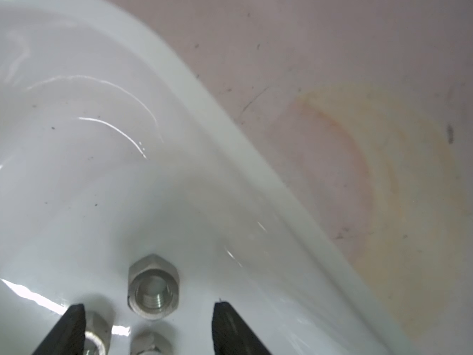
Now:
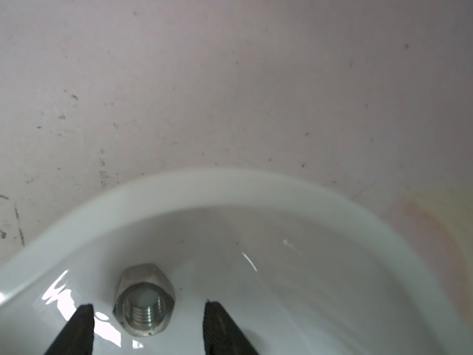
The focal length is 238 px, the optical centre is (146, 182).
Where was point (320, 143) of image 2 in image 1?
[210, 55]
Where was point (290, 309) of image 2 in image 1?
[201, 218]
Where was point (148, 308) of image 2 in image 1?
moved
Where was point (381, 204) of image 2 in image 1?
[276, 108]
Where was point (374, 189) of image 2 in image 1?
[267, 95]
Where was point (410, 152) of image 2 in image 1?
[297, 57]
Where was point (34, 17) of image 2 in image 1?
out of view
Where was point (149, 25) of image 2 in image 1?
out of view
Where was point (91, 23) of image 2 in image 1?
out of view
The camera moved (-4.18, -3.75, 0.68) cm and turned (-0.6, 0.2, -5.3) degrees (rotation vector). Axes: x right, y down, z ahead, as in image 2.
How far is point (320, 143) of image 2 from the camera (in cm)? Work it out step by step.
Match in image 1: (210, 55)
Lens distortion: small, but non-square pixels can throw off triangulation
Estimated depth ≈ 10.4 cm
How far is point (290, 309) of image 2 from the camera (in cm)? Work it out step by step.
Match in image 1: (201, 218)
Lens distortion: small, but non-square pixels can throw off triangulation
Estimated depth ≈ 11.0 cm
